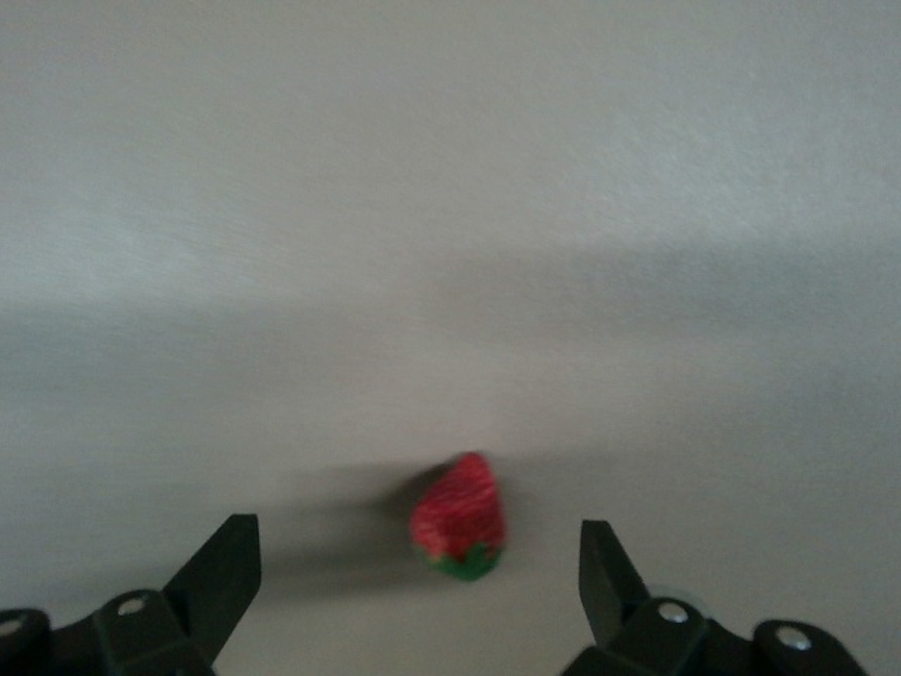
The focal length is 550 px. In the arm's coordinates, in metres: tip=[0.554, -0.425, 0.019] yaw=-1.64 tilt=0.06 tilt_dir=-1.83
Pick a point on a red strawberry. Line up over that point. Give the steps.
Red strawberry: pixel (458, 528)
Where the gripper would land: (420, 544)
Offset right in the picture ≈ 0.012 m
Offset up in the picture ≈ 0.006 m
Picture right, in the arm's axes = (cos(yaw), sin(yaw)) = (cos(-1.64), sin(-1.64)) = (-0.069, -0.998)
Picture up, in the arm's axes = (-sin(yaw), cos(yaw)) = (0.998, -0.069)
Move = offset right × picture right + offset up × picture up = 0.012 × (-0.069, -0.998) + 0.006 × (0.998, -0.069) = (0.005, -0.012) m
Target = tip + move = (0.554, -0.425) + (0.005, -0.012) = (0.559, -0.437) m
Length of the move = √(0.005² + (-0.012)²) = 0.013 m
Lined up before the move (within 0.02 m)? 0.013 < 0.02, so yes
